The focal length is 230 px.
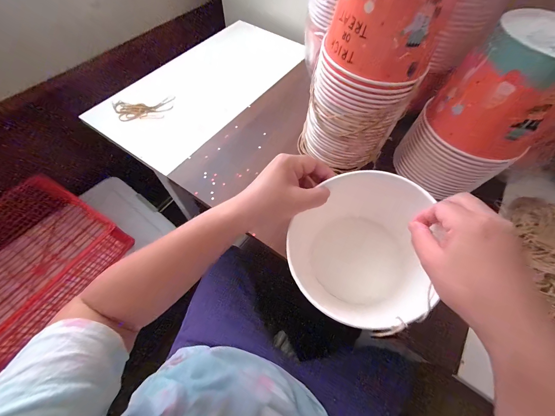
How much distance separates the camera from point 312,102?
1.397ft

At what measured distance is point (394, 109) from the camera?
1.219 feet

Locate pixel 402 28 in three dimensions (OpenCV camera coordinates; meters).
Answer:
(0.145, -0.210, 0.274)

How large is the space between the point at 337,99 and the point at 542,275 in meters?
0.393

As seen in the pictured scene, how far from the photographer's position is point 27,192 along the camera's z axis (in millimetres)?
703

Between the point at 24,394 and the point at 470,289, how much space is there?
1.118 ft

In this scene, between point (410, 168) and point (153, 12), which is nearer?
point (410, 168)

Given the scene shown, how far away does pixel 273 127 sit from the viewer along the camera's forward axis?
1.761 ft

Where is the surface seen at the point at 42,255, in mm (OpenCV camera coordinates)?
(-779, 157, 779)

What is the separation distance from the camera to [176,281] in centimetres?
27.7

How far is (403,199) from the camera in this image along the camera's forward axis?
303 millimetres

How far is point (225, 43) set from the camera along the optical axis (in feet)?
2.371

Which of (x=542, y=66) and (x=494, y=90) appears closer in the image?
(x=542, y=66)

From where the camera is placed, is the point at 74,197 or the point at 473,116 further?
the point at 74,197

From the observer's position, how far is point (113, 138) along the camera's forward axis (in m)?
0.519

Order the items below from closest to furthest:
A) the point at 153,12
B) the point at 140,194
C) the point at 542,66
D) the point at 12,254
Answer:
1. the point at 542,66
2. the point at 12,254
3. the point at 153,12
4. the point at 140,194

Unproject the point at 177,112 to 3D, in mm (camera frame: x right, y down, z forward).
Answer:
(-241, -230, 564)

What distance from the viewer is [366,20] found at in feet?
0.937

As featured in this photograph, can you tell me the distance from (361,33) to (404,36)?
5.1 centimetres

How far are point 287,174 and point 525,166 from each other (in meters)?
0.522

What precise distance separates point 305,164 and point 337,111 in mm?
178

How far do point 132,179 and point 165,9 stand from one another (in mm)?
649

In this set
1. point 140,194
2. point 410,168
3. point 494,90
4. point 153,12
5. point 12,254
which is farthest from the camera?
point 140,194
